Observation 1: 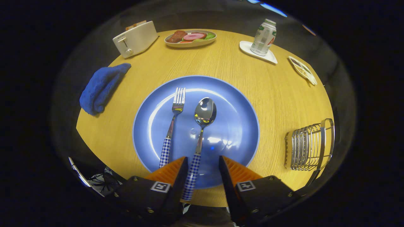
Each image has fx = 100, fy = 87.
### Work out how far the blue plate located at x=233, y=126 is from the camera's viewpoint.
6.7 in.

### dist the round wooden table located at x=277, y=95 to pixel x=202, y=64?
8.2 in.

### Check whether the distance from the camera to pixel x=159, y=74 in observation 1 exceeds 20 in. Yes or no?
No.

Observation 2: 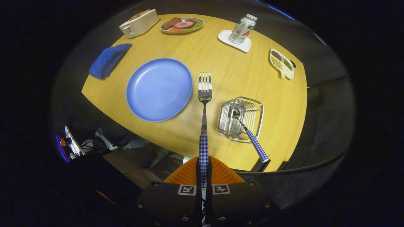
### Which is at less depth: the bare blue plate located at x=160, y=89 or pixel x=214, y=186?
Pixel x=214, y=186.

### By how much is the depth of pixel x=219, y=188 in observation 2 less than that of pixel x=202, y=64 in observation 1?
6.7 in.

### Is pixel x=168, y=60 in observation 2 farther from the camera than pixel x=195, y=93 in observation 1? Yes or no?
Yes.

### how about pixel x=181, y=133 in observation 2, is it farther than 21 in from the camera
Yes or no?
No.

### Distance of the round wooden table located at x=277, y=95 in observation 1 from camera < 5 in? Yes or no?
No.

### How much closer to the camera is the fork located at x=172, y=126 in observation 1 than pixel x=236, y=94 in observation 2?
5.3 in.

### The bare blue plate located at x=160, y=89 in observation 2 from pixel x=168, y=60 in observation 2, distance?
4.5 in.

